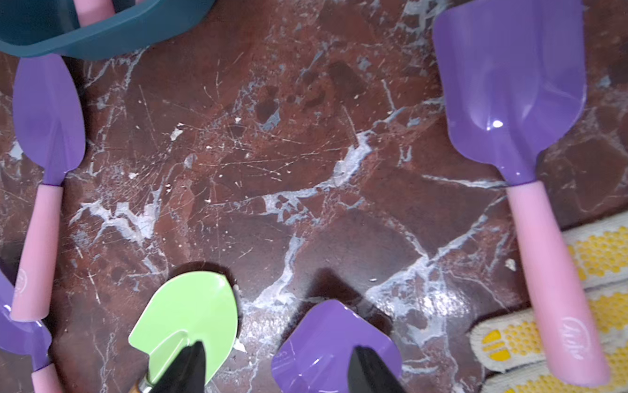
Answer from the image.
camera to the surface at (448, 157) longer than camera to the surface at (485, 30)? Return a boolean.
=> True
camera to the surface at (593, 328) longer than camera to the surface at (2, 312)? Return a boolean.
=> False
is the surface at (48, 182) closer than 10cm to the camera
Return a boolean.
=> False
Give the depth of the surface at (591, 176) relative to the camera. (Unit: cm)
=> 20.6cm
Give me the range from the camera to the surface at (414, 235). (Unit: cm)
=> 22.2cm
need distance the surface at (593, 328) to the surface at (2, 312)
(Unit: cm)
=> 43.6cm
